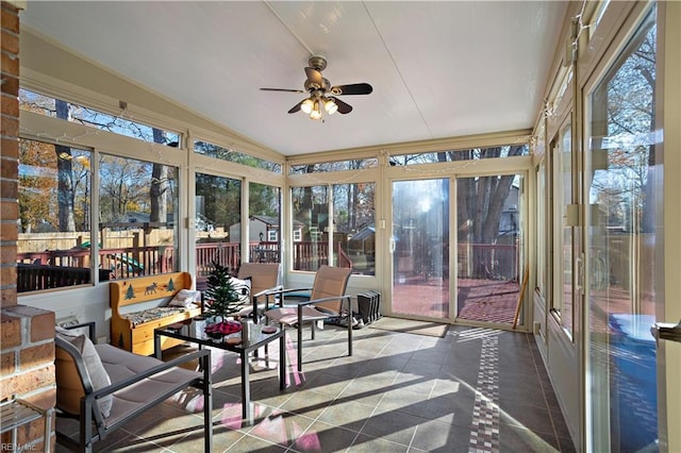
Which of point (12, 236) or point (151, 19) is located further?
point (151, 19)

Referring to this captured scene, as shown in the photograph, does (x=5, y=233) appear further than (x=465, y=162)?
No

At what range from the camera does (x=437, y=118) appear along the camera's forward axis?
4.07 m

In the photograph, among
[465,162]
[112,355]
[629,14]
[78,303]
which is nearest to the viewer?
[629,14]

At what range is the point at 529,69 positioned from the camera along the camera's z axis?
2885 millimetres

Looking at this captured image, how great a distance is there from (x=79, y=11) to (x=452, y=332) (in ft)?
16.3

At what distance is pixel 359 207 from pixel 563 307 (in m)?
3.35

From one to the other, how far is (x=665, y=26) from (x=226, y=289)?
2.92 m

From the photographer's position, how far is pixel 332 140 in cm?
506

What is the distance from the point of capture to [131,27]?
2.71 meters

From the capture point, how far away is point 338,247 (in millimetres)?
5602

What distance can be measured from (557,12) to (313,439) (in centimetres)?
323

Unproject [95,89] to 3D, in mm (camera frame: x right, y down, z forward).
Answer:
(-2412, -1345, 3230)

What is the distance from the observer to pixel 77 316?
10.3ft

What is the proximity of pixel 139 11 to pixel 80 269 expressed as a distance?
2.42 meters

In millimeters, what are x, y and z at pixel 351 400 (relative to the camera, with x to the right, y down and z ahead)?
(87, 1362, 2572)

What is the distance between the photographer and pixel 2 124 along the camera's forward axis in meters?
1.02

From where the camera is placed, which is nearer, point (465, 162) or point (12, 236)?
point (12, 236)

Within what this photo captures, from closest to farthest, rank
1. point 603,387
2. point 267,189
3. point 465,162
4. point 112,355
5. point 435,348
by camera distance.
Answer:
point 603,387, point 112,355, point 435,348, point 465,162, point 267,189

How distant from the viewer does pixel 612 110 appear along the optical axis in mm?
1529

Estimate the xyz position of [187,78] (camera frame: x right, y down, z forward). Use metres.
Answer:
(-1.59, -1.55, 3.43)

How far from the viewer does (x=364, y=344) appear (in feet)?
12.6

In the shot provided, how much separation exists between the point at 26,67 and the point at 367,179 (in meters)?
4.03
